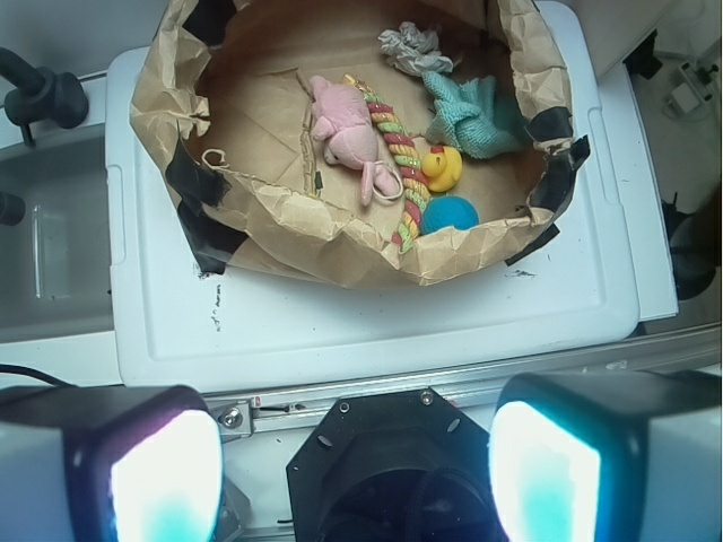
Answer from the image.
distance the pink bunny at (345,124) to the paper bag at (282,232) ... 12.7cm
the surface at (447,239) z distance from camera ... 18.2cm
nearest to cam (the paper bag at (282,232)|the surface at (87,195)) ... The paper bag at (282,232)
